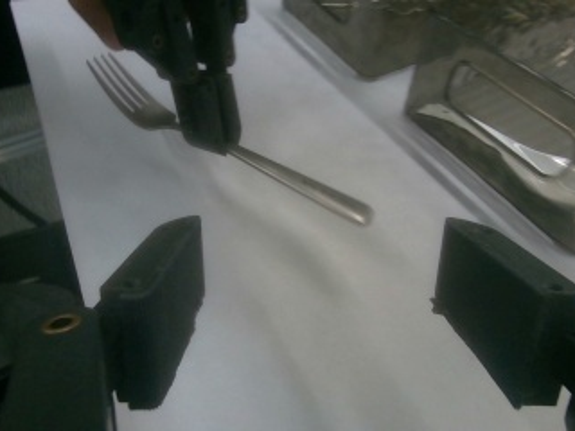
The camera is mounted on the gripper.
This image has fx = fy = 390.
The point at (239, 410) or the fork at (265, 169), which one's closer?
point at (239, 410)
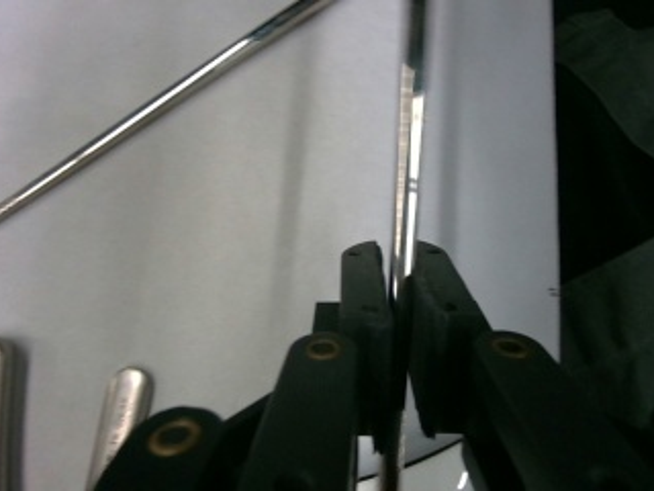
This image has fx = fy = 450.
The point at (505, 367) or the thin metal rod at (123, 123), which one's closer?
point at (505, 367)
